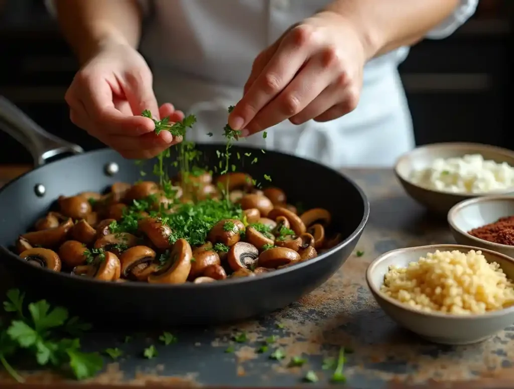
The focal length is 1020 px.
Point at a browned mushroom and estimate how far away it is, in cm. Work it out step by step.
Location: (49, 235)
Edges: (28, 241), (72, 226)
Span in the image = √((72 - 28)² + (241 - 226)²) = 46 px
Actual span ≈ 4.0 cm
Distance = focal length · actual span / span in the image = 1020 · 4.0 / 46 = 88.7 cm
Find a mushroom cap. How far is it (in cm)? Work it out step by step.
Location: (174, 265)
Edges: (161, 283), (189, 245)
Span in the image = √((189 - 161)² + (283 - 245)²) = 47 px
Actual span ≈ 3.6 cm
Distance = focal length · actual span / span in the image = 1020 · 3.6 / 47 = 78.1 cm
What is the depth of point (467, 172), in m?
0.998
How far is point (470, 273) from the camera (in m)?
0.767
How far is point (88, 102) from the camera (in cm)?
87.7
